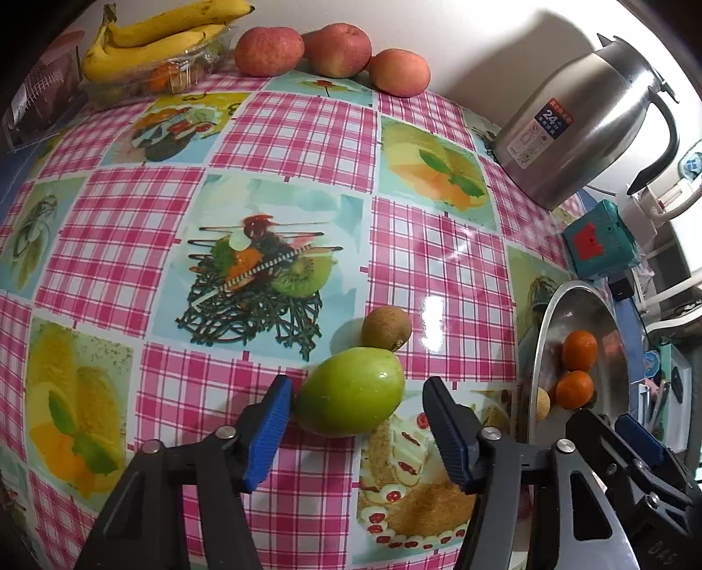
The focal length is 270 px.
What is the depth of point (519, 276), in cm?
20.4
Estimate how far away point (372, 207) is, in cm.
17.8
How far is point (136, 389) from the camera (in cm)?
10.6
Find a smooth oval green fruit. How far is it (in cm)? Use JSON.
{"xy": [354, 390], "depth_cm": 10.5}
